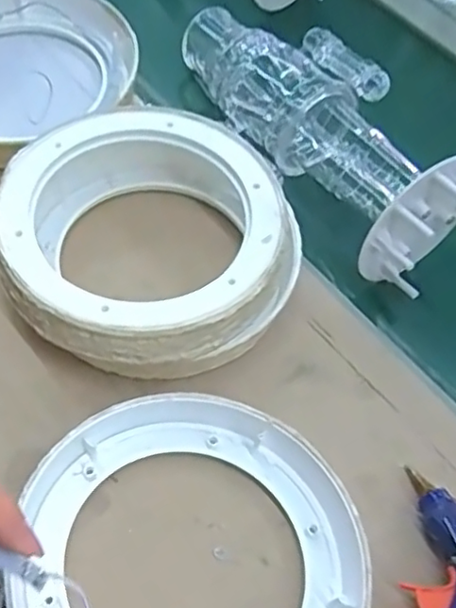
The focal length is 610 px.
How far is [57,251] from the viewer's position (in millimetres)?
499

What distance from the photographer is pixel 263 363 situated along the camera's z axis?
0.47 m

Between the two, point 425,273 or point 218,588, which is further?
point 425,273

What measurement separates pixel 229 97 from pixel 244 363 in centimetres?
26.2

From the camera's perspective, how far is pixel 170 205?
1.802 ft

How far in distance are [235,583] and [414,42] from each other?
0.59m

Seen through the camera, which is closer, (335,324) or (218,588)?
(218,588)

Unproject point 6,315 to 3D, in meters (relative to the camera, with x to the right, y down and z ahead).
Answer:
(-0.172, 0.009, 0.460)

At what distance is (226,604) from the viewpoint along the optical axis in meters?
0.36

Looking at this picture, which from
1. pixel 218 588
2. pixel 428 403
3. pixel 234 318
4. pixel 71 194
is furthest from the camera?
pixel 71 194

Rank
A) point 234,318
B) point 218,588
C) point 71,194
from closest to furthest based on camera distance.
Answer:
point 218,588, point 234,318, point 71,194

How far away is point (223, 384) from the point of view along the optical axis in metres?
0.46

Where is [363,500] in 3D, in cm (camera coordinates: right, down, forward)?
(9.2, 13.6, 41.9)

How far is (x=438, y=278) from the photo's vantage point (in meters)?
0.57

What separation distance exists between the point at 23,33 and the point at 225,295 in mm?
401

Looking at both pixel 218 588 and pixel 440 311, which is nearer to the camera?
pixel 218 588

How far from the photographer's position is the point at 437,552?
392 millimetres

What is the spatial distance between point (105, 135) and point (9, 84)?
190mm

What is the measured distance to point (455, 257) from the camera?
58.6 cm

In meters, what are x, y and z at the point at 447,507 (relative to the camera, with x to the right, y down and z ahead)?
(0.144, 0.136, 0.412)

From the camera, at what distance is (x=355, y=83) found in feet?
1.82

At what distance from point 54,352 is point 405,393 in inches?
10.37

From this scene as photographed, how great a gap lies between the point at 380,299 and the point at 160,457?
0.25 m
